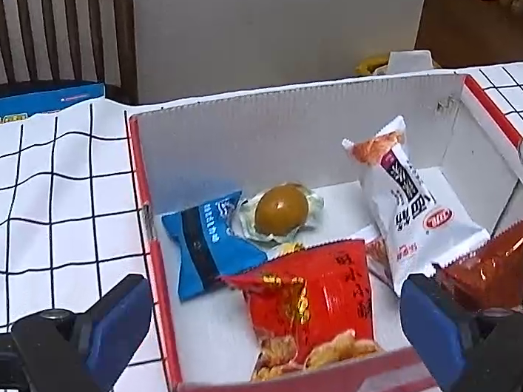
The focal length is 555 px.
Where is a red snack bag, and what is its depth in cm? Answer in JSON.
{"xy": [313, 302], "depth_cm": 32.3}
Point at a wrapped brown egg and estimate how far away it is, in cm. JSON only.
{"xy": [280, 209], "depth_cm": 42.5}
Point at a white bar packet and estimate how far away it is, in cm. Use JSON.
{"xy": [403, 206], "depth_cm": 37.7}
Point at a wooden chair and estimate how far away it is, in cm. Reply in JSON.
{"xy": [37, 7], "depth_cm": 103.7}
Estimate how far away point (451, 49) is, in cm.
214.1
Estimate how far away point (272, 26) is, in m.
1.298
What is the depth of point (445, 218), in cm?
35.3
